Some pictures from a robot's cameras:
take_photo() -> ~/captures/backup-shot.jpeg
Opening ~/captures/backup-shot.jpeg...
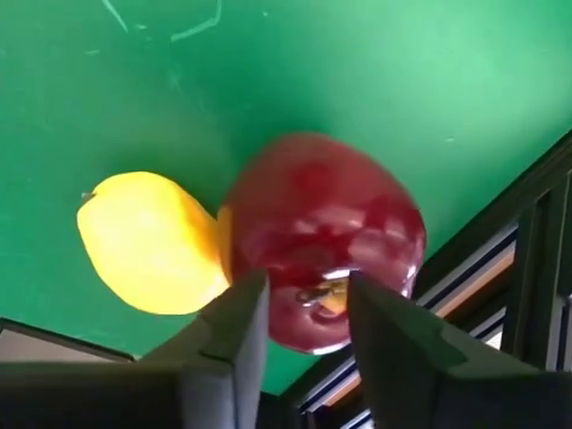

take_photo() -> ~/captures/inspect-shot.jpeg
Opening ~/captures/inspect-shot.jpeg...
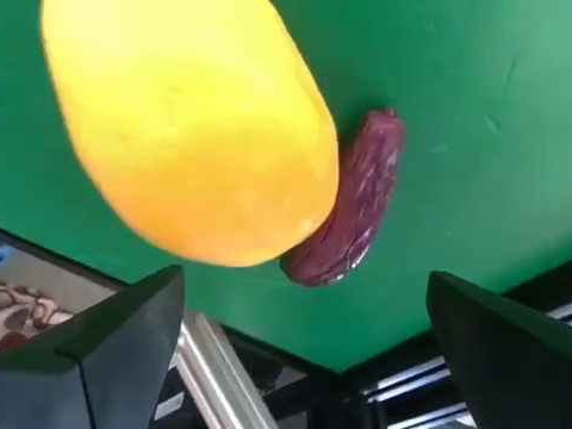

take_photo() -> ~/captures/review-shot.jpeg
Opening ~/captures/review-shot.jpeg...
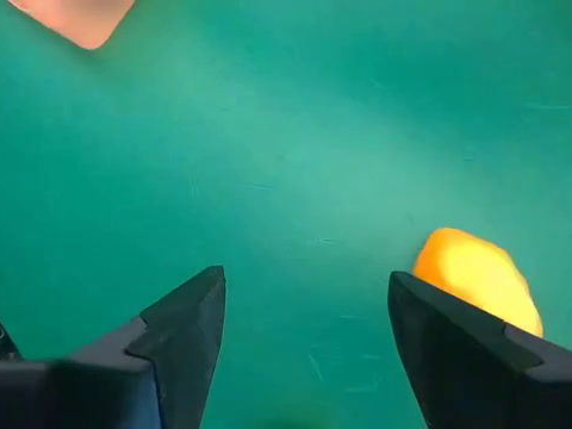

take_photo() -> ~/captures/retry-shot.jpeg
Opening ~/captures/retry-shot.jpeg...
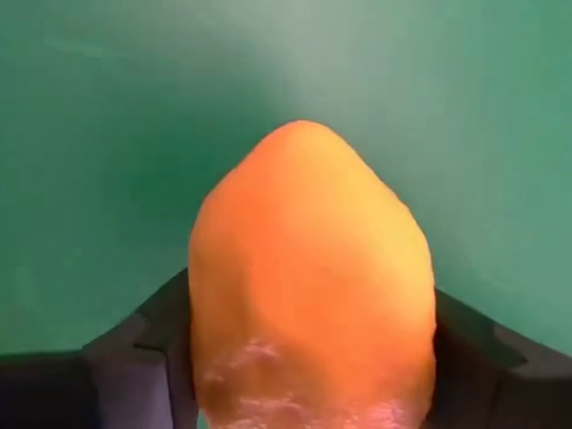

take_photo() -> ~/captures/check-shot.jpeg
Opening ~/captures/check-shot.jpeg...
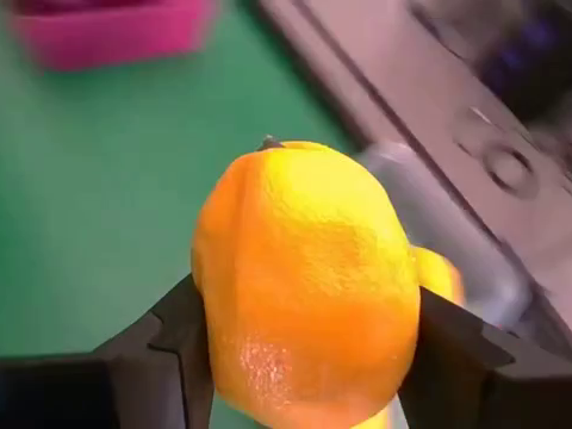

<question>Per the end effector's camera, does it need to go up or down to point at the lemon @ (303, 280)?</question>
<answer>up</answer>
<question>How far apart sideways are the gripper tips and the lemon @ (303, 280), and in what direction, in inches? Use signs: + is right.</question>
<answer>-0.2</answer>
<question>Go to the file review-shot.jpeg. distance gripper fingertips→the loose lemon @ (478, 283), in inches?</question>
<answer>4.7</answer>
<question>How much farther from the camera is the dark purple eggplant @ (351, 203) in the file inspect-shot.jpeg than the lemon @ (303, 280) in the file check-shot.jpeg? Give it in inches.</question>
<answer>1.2</answer>
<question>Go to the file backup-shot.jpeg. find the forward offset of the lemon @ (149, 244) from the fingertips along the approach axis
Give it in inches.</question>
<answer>1.5</answer>
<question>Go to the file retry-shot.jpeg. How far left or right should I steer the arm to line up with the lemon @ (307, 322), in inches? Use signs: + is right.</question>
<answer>-0.2</answer>
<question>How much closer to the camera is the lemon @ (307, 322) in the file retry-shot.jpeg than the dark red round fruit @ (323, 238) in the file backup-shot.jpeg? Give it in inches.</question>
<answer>1.7</answer>
